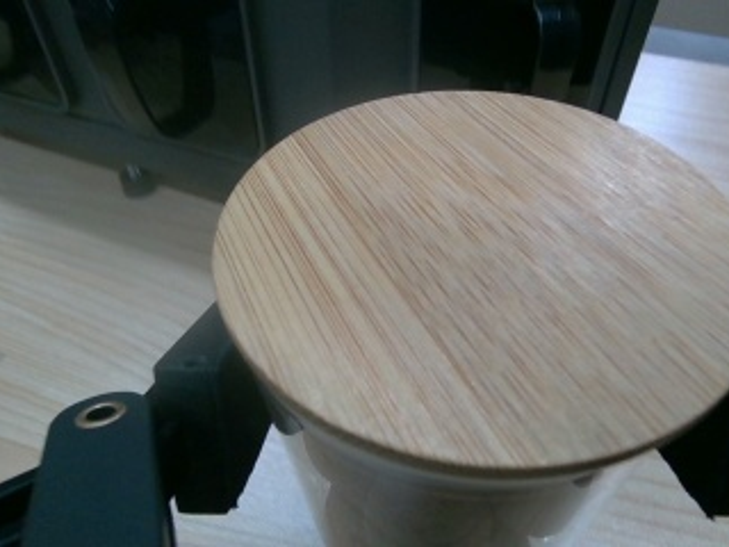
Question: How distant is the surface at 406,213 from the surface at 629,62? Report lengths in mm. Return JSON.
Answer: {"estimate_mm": 192}

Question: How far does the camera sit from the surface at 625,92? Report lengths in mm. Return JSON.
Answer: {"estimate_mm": 205}

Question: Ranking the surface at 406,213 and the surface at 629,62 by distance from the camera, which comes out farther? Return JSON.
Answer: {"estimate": "surface at 629,62"}

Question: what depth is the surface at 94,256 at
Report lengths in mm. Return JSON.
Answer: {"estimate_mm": 226}

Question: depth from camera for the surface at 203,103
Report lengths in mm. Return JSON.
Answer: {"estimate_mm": 191}

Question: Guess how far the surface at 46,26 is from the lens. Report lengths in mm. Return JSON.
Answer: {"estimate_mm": 214}

